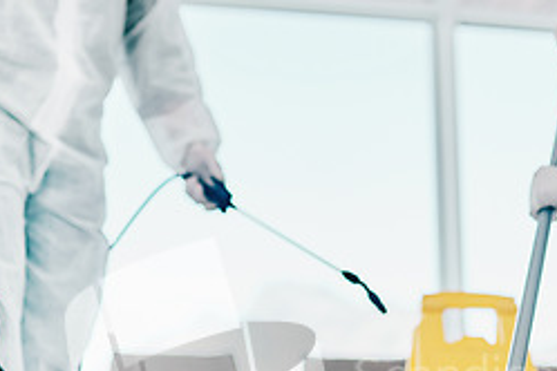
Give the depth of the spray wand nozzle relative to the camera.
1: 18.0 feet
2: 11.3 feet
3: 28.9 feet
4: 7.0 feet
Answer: 2
